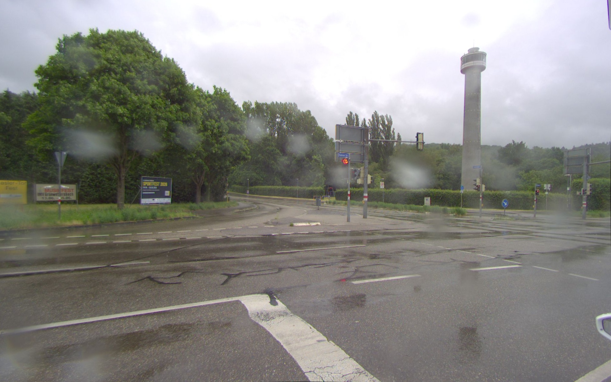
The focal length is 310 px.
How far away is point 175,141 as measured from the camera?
896 inches

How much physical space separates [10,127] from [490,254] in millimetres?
47791

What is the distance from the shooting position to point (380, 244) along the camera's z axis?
30.6ft

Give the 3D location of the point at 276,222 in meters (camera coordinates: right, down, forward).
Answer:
(-1.51, 1.31, 15.00)

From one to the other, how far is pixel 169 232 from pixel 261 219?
6.02 metres

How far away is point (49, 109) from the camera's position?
18.0 m

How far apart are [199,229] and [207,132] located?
56.7ft

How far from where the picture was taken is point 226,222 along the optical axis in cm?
1446

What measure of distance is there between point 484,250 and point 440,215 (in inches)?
908

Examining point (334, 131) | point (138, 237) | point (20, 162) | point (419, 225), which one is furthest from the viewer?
point (20, 162)

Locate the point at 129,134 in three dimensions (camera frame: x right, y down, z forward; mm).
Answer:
(-12644, -4035, 22209)

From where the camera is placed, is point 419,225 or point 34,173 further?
point 34,173

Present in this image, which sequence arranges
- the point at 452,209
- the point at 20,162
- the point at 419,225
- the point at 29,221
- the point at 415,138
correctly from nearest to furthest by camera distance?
the point at 29,221 → the point at 419,225 → the point at 415,138 → the point at 452,209 → the point at 20,162

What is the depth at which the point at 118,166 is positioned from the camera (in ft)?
71.2

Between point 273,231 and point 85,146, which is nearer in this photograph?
point 273,231

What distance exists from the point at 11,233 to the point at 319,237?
37.1 feet

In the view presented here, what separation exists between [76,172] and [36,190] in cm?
1990

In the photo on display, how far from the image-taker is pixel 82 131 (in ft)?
63.6

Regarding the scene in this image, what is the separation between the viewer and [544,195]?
160 feet

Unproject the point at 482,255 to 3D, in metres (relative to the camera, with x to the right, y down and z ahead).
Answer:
(4.33, 1.48, 7.74)

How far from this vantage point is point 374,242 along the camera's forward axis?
9.98 metres

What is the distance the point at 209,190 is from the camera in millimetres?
42350
